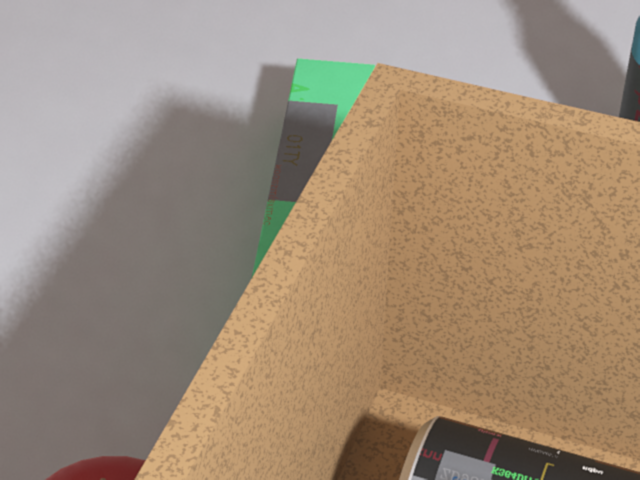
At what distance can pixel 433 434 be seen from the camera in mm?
625

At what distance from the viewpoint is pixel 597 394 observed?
0.69 metres

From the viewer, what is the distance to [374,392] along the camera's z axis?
72.2cm

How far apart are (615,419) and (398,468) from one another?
3.75 inches

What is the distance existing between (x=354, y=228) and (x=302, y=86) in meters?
0.25

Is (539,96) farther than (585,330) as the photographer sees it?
Yes

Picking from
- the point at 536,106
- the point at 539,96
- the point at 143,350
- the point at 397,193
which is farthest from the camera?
the point at 539,96

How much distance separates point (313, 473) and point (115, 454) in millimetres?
106

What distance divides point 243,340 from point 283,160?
289 millimetres

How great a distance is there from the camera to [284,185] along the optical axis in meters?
0.78

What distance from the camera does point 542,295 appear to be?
662 mm

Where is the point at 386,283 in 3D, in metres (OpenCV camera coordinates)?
(0.028, 0.018, 0.687)

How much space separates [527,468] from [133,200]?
0.30 metres

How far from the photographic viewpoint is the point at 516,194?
63.3cm

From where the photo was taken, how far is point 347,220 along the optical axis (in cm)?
59.1

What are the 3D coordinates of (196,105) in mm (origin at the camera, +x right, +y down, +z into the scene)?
(-68, -74, 892)

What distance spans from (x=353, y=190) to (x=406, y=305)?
11.7 centimetres

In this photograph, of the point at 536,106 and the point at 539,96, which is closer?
the point at 536,106

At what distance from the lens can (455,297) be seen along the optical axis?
2.231ft

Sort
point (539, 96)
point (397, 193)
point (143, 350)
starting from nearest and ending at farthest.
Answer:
1. point (397, 193)
2. point (143, 350)
3. point (539, 96)

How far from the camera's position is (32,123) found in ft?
2.88

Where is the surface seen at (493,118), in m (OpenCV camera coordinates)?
(0.066, -0.046, 0.614)
